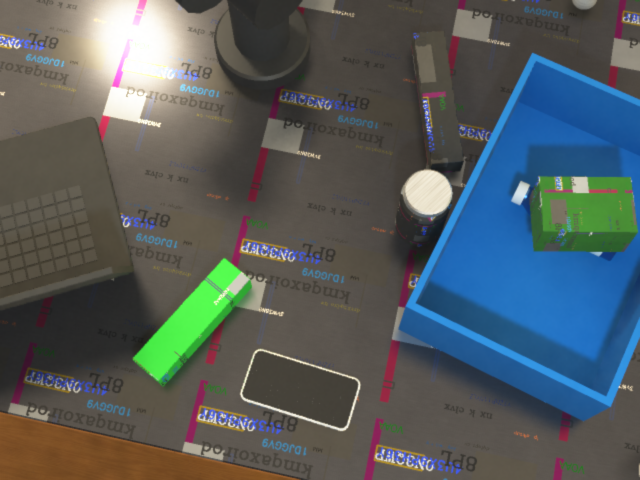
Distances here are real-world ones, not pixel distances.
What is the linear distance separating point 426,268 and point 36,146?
56.9cm

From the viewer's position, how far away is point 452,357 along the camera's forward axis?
1.239 meters

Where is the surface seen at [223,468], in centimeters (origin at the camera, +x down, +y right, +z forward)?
(47.3, -20.0, 198.9)

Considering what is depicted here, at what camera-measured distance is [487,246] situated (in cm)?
128.3

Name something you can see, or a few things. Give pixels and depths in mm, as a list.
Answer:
- phone [300,389]: 1219 mm
- box [582,214]: 1158 mm

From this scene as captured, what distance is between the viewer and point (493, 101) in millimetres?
1354

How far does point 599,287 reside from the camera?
1265 mm

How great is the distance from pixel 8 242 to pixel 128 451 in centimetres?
84.6

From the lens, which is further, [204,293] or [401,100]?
[401,100]

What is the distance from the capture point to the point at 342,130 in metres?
1.341

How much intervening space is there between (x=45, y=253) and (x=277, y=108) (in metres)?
0.374

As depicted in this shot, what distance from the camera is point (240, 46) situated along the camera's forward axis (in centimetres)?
132.0

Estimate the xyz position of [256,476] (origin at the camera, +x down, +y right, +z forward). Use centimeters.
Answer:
(48.8, -13.1, 198.4)

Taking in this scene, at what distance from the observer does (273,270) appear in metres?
1.277

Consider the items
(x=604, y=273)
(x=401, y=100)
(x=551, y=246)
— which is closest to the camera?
(x=551, y=246)

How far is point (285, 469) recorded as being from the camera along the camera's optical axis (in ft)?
3.923

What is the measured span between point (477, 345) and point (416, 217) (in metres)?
0.174

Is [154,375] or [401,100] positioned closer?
[154,375]
